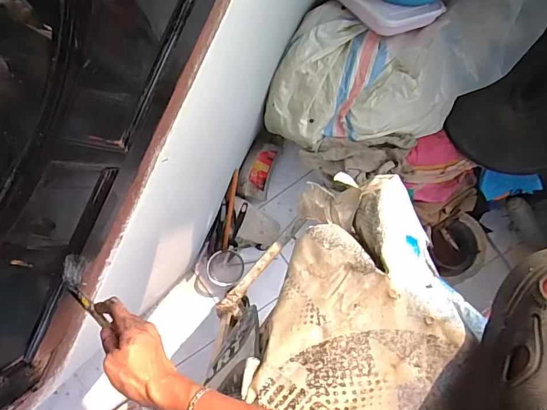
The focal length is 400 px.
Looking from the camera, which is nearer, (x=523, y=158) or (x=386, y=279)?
(x=386, y=279)

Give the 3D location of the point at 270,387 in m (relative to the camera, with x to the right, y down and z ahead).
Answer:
(-0.004, 0.204, 0.452)

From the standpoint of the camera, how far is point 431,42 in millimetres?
1013

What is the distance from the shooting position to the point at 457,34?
3.314 feet

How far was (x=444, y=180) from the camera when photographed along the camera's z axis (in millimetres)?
1202

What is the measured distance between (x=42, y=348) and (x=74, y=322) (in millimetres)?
57

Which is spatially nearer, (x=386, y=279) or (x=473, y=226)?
(x=386, y=279)

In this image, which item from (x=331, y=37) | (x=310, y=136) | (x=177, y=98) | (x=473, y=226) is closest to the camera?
(x=177, y=98)

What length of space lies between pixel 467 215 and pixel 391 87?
48.4 centimetres

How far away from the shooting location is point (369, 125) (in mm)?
1125

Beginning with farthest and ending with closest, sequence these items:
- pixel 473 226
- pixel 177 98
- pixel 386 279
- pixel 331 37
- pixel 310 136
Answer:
pixel 473 226, pixel 310 136, pixel 331 37, pixel 177 98, pixel 386 279

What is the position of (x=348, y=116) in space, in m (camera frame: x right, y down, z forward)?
(0.202, -0.243, 1.121)

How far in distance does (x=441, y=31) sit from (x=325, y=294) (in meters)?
0.82

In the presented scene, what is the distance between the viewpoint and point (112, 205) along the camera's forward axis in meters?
0.53

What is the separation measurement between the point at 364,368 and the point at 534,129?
3.248 feet

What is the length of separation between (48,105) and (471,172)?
1.21m

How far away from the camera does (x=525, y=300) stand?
396 mm

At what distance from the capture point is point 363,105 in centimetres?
109.8

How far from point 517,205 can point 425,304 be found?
1.04m

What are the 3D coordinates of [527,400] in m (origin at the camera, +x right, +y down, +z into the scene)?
(0.222, 0.172, 0.373)

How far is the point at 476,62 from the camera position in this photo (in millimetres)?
1050

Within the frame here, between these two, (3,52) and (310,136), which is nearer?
(3,52)

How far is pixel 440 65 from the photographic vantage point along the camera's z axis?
1.05 meters
